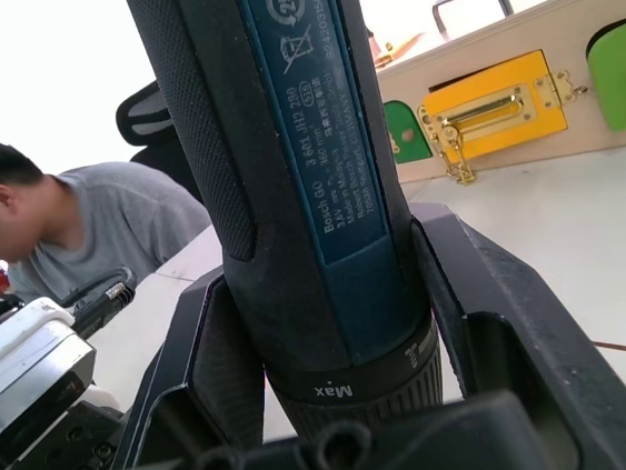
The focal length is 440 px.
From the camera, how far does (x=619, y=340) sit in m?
0.227

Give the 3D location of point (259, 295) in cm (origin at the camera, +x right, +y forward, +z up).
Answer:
(-0.9, 7.2, -1.0)

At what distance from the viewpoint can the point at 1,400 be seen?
118mm

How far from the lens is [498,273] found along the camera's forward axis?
6.3cm

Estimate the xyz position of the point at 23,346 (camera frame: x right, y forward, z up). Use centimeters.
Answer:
(-8.7, 12.7, -3.4)

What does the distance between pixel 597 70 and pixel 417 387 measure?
12.76 inches

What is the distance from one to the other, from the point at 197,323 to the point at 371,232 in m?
0.032

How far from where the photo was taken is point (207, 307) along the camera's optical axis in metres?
0.074

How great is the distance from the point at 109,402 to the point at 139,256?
74.3cm

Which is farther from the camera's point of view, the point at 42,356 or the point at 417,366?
the point at 42,356

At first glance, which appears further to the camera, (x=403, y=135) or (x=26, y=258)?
(x=26, y=258)

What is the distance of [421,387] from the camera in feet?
0.272

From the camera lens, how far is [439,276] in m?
0.065

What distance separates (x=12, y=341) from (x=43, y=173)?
2.751ft

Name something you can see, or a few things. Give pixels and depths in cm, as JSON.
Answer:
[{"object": "person", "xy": [39, 229], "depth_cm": 81.9}, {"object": "screwdriver", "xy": [296, 161], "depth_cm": 6.1}]

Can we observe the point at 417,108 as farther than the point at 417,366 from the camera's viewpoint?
Yes

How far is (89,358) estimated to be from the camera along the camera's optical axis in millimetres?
137

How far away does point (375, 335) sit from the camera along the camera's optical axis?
0.074m
